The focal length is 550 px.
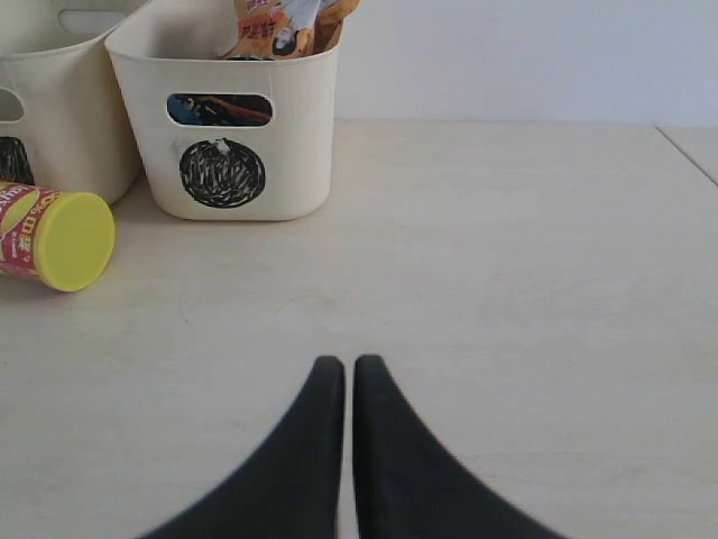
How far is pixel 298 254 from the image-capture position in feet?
1.455

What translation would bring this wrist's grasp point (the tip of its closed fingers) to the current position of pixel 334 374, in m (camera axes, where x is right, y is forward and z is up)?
(-0.004, -0.014, 0.007)

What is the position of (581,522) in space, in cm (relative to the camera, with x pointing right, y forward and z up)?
(10.9, 27.0, -13.4)

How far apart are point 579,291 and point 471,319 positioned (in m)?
0.091

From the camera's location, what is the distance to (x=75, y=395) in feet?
1.069

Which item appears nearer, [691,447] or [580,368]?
[691,447]

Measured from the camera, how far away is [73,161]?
0.450 metres

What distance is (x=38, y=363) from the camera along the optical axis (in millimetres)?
346

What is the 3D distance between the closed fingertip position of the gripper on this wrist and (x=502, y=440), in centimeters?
21.6

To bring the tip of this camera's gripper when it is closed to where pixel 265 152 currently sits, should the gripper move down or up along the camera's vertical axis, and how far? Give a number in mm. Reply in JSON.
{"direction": "up", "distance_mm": 106}

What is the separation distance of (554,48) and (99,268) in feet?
1.684

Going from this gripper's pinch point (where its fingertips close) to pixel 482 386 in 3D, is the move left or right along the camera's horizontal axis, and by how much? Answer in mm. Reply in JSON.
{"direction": "right", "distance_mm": 77}

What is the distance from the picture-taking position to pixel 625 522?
0.271m

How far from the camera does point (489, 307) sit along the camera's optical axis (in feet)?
1.301

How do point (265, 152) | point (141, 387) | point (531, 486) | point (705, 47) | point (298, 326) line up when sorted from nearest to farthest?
point (531, 486), point (141, 387), point (298, 326), point (265, 152), point (705, 47)

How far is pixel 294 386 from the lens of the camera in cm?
33.5

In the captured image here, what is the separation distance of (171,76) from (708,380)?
0.405 m

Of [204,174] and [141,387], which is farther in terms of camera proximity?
[204,174]

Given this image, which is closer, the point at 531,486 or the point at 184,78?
the point at 531,486

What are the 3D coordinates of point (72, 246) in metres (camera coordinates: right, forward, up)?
(-0.197, 0.386, 0.000)

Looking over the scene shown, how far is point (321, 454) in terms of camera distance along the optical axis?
0.078m

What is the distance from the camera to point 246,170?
17.37 inches

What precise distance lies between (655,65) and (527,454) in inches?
20.20

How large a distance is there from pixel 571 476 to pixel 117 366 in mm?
269

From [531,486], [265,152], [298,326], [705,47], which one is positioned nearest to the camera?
[531,486]

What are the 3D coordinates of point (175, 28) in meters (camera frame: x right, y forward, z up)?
(-0.183, 0.561, 0.219)

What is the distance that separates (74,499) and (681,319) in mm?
391
